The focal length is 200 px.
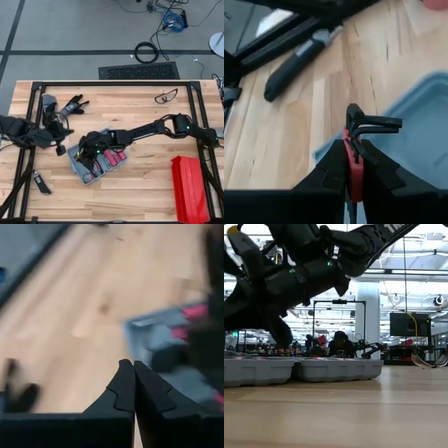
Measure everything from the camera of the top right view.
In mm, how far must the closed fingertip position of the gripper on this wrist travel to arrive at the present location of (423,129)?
78

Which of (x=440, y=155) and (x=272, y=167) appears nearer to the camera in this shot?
(x=440, y=155)

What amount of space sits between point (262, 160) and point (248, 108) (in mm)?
117

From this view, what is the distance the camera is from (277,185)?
21.3 centimetres

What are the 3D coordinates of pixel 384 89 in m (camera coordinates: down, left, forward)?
(-0.022, -0.048, 0.201)

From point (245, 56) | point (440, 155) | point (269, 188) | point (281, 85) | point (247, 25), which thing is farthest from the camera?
point (247, 25)

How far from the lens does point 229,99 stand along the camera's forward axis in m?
0.364

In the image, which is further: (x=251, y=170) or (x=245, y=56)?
(x=245, y=56)

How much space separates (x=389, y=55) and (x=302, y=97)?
11.8cm

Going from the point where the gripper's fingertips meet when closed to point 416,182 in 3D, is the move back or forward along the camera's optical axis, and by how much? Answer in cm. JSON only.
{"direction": "back", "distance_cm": 4.7}

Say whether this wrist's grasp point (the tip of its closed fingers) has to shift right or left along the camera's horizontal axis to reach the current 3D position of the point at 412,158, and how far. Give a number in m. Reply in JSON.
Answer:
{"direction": "right", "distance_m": 0.049}

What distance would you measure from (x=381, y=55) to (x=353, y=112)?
0.140m

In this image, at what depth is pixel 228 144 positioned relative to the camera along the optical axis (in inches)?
12.02

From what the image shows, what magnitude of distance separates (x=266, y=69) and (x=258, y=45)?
5.8cm

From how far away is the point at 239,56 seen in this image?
383 mm

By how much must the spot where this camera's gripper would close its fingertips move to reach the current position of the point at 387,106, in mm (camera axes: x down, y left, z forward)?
(-24, -40, 79)

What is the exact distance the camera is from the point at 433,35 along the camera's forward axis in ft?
0.660

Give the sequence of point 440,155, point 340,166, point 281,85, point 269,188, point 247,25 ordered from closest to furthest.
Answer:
point 340,166, point 440,155, point 269,188, point 281,85, point 247,25

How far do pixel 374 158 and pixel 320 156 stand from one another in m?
0.118

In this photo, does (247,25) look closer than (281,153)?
No

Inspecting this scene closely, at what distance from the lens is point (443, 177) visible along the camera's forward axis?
0.439ft

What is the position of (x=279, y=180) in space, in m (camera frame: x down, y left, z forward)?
(0.074, 0.061, 0.215)

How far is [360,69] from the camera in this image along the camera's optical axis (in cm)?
23.1

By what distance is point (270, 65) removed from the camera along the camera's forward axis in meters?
0.355

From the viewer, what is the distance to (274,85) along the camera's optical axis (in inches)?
10.78

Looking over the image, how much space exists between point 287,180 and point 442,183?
0.146 m

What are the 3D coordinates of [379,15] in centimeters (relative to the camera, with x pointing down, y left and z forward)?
(-12.3, -5.6, 25.9)
